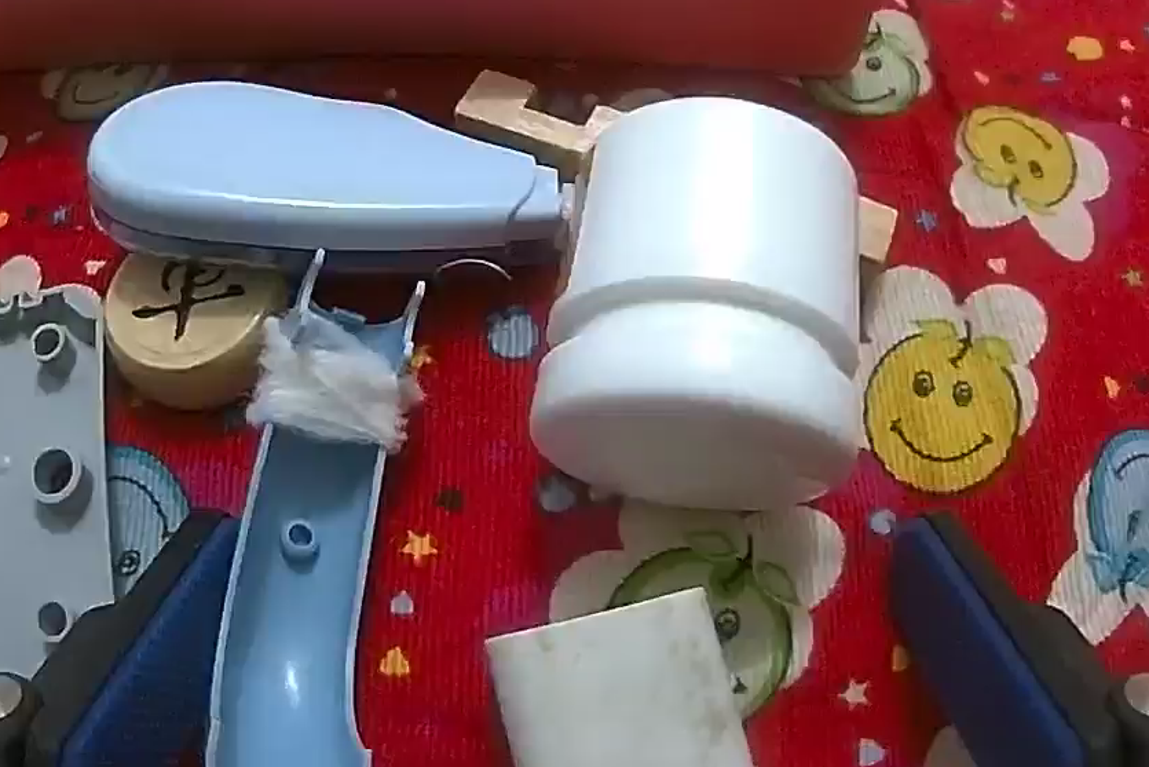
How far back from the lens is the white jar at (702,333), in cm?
9.1 cm
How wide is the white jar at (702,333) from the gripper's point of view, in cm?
3.5 cm
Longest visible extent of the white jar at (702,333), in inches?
2.1 in
